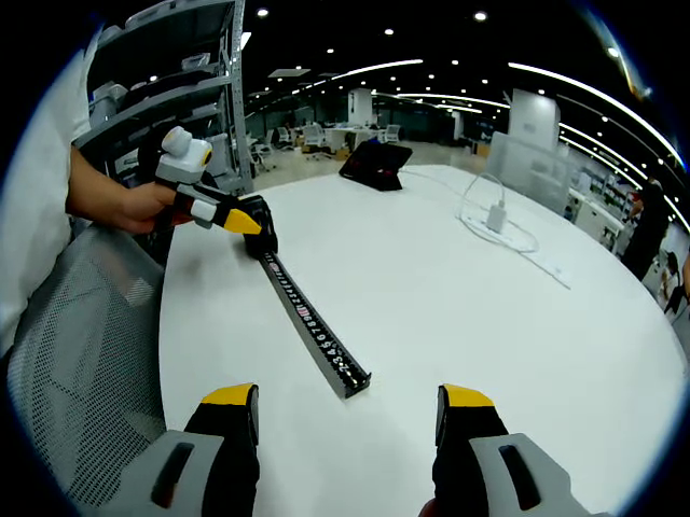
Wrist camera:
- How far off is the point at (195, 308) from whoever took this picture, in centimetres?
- Close to 25 centimetres.
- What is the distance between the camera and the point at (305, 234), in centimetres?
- Looks like 38 centimetres.
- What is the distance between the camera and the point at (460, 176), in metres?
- Maybe 0.77 metres.
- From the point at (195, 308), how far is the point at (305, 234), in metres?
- Looks like 0.22 metres.
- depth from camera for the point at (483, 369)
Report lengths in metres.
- It's about 0.18 metres away.
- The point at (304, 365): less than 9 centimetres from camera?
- No
